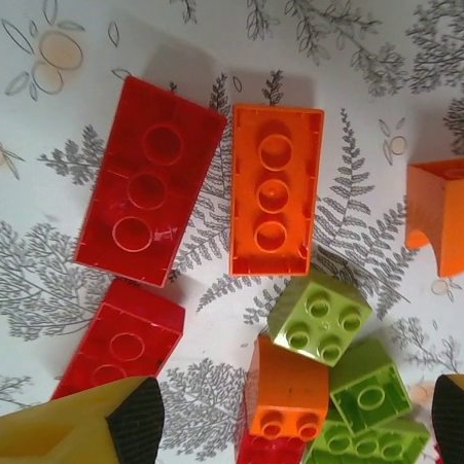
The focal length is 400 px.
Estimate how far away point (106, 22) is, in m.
0.130
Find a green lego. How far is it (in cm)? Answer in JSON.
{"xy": [319, 313], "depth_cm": 16.1}
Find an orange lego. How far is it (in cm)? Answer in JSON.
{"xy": [276, 139], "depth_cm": 14.3}
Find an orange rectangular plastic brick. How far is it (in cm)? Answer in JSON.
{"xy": [287, 388], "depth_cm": 17.0}
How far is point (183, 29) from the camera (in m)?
0.134
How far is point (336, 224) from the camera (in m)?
0.171
